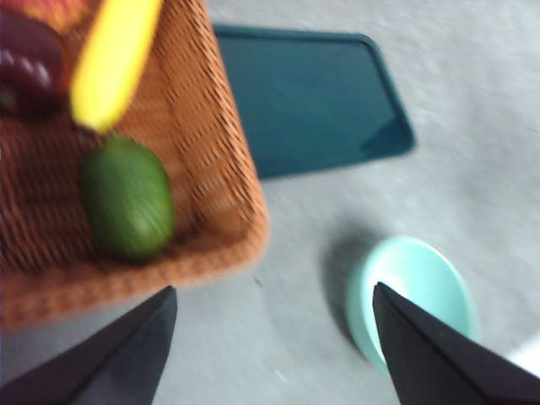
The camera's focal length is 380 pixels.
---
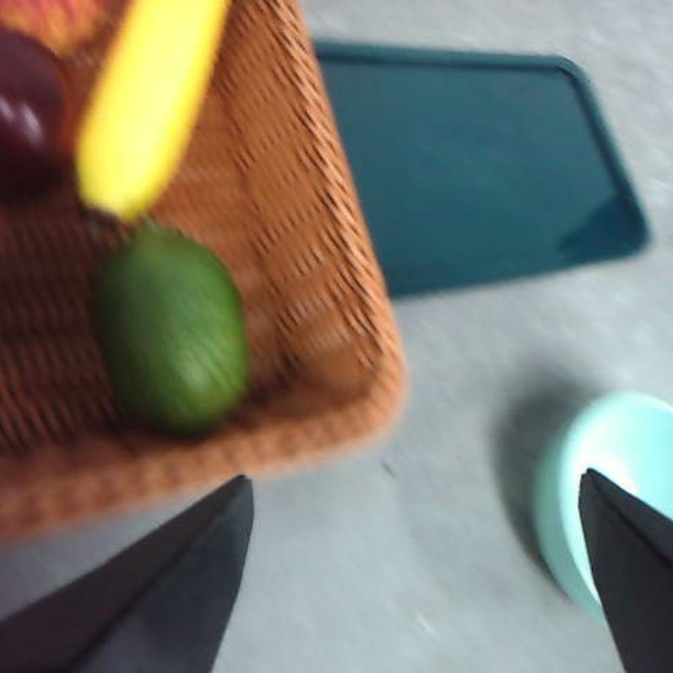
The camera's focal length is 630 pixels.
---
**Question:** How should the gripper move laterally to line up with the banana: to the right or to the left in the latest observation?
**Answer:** Left.

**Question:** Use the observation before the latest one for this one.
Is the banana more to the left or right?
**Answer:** Left.

